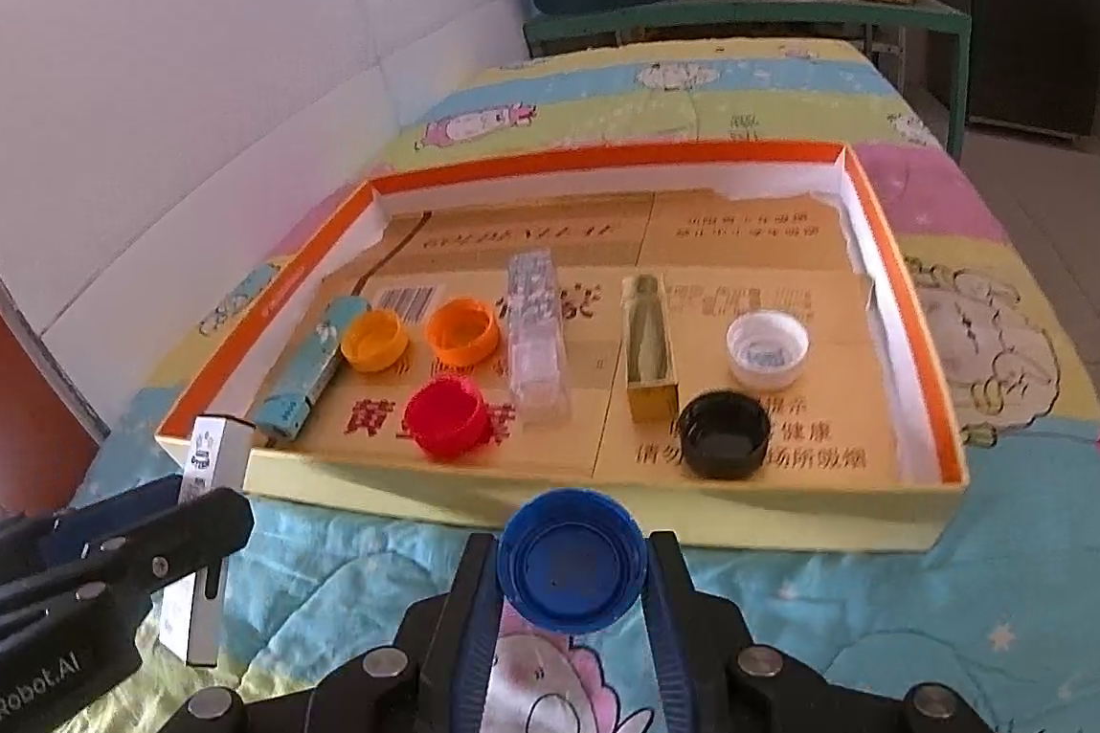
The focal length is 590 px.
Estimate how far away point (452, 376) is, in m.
0.223
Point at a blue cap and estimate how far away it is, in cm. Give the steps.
Pixel: (571, 562)
Edges: (565, 634), (578, 488)
Size in the image = sqrt((578 - 565)**2 + (634 - 488)**2) = 147 px
Real size ~ 3.0 cm
Distance from the camera = focal length * real size / size in the image = 590 * 3.0 / 147 = 12.0 cm
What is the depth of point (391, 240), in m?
0.350
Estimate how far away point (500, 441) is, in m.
0.213
